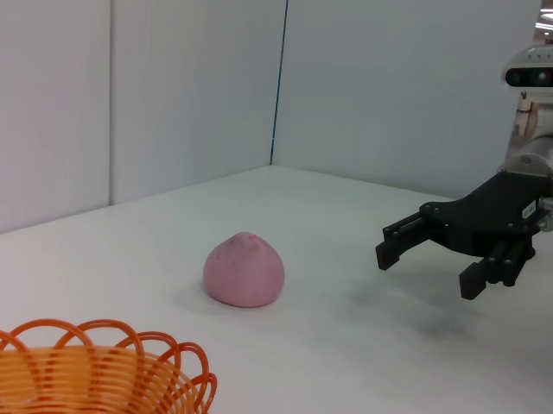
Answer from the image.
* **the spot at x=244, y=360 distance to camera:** 13.3 inches.
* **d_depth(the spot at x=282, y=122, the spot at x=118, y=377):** 24.4 inches.
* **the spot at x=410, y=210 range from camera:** 28.3 inches.
